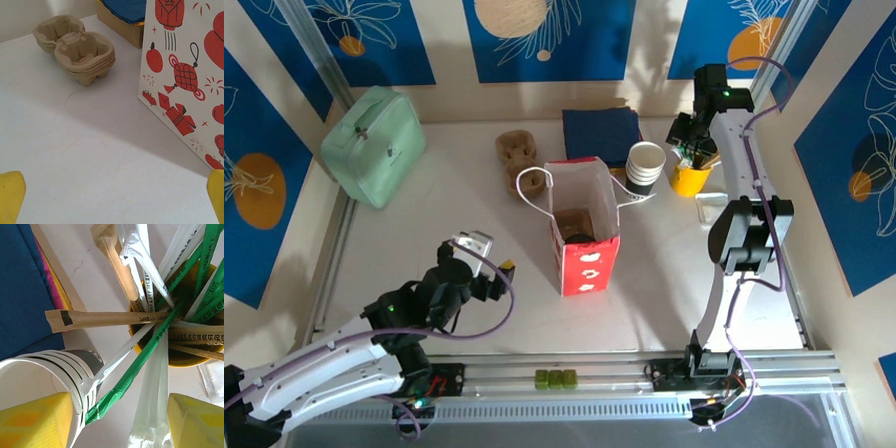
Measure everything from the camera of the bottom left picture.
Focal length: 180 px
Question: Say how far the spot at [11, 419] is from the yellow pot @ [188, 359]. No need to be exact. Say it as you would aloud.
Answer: six inches

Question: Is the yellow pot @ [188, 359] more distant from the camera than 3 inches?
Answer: yes

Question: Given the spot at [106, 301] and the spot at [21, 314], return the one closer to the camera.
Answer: the spot at [21, 314]

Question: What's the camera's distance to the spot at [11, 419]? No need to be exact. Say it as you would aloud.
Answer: three inches

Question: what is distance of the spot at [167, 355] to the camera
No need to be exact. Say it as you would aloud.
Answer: six inches

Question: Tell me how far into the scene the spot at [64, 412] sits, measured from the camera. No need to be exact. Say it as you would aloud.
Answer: three inches

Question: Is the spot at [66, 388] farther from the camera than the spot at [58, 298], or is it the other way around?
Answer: the spot at [58, 298]

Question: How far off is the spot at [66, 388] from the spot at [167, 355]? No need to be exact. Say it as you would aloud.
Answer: three inches

